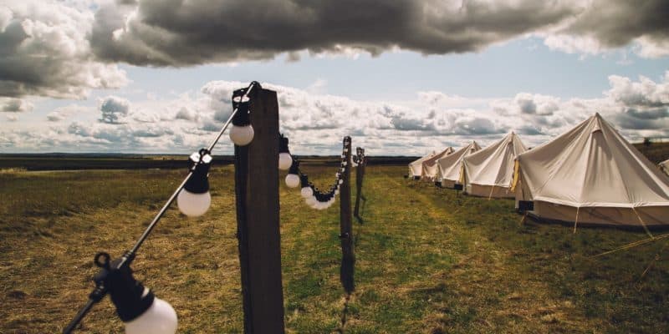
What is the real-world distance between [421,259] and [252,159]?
618cm

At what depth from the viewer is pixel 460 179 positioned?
2025 cm

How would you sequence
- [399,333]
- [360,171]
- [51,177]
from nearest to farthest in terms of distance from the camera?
[399,333] < [360,171] < [51,177]

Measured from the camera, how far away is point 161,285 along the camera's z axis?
22.0ft

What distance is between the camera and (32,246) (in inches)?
340

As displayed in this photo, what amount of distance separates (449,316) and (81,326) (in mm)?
5206

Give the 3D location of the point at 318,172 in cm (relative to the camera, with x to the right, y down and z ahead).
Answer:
(-242, 81, 5381)

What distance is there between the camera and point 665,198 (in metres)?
10.9

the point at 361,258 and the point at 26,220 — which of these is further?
the point at 26,220

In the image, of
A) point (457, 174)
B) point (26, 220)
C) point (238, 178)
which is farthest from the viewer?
point (457, 174)

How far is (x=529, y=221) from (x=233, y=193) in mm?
14385

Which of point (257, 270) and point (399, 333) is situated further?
point (399, 333)

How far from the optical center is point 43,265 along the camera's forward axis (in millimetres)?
7625

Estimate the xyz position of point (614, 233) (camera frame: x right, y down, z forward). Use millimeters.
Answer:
(7952, 1890, 10297)

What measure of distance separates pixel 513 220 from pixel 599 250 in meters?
3.86

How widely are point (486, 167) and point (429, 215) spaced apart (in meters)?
6.79

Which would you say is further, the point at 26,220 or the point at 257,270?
the point at 26,220

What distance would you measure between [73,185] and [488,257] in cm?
2090

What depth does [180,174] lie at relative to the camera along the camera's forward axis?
36.9m

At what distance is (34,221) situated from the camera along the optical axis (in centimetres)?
1011

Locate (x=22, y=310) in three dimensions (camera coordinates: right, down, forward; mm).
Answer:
(-4864, 2233, 5641)

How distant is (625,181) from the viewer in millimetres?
11234

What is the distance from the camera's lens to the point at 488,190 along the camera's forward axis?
18.2 metres
